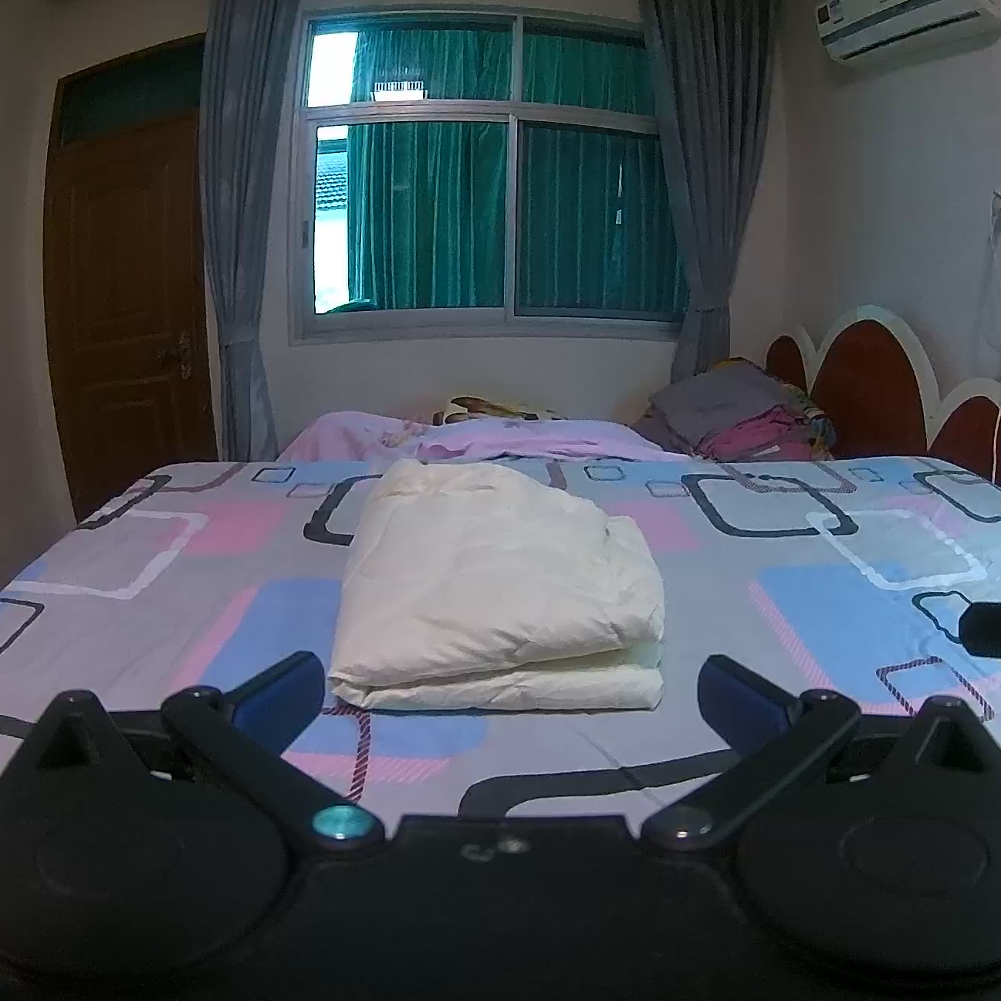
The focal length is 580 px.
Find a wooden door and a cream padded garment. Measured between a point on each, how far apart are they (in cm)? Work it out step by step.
Wooden door: at (127, 307), depth ≈ 187.6 cm
Cream padded garment: at (498, 593), depth ≈ 43.9 cm
Gap in the image plane ≈ 184.1 cm
Depth gap = 187.6 - 43.9 = 143.7 cm
Straight-line distance = √(gap in the image plane² + depth gap²) = √(184.1² + 143.7²) = 233.5 cm
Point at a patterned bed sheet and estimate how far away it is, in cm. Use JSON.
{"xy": [822, 616], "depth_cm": 56.4}
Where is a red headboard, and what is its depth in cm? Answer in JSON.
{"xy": [884, 392], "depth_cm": 159.0}
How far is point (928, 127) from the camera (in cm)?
115.7
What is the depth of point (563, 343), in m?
2.25
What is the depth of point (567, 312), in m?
2.25
